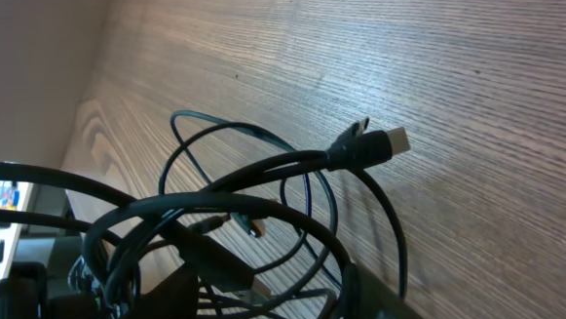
Question: what depth is the point at (306, 306) at
[millimeters]
Answer: About 230 mm

Question: Estimate the distance between the camera and the point at (383, 62). [millimeters]
Answer: About 221 mm

Question: Need the closer of the point at (59, 117) and the point at (33, 235) to the camera.
Answer: The point at (59, 117)

